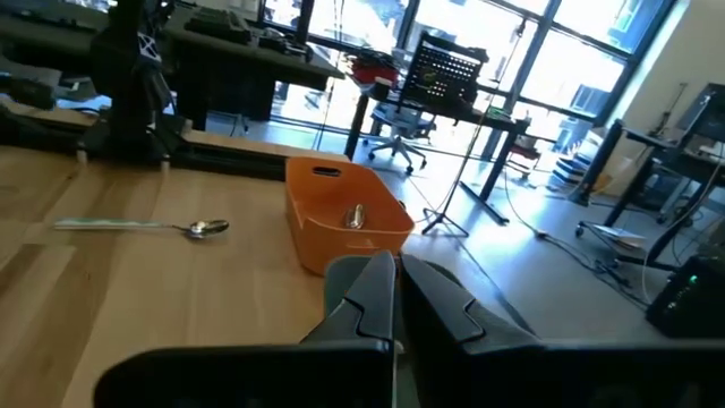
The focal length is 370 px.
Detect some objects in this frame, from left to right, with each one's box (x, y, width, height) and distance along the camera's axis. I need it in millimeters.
- black desk: [0, 7, 344, 122], 894 mm
- black keyboard: [12, 12, 87, 22], 920 mm
- metal spoon: [54, 218, 176, 21], 448 mm
- black keyboard: [185, 7, 66, 37], 942 mm
- orange plastic basket: [285, 158, 128, 117], 592 mm
- office chair: [364, 102, 73, 43], 3460 mm
- office chair: [368, 103, 67, 70], 3335 mm
- black tripod stand: [421, 17, 106, 220], 2786 mm
- black desk: [577, 129, 148, 142], 2571 mm
- black computer case: [646, 256, 79, 83], 2156 mm

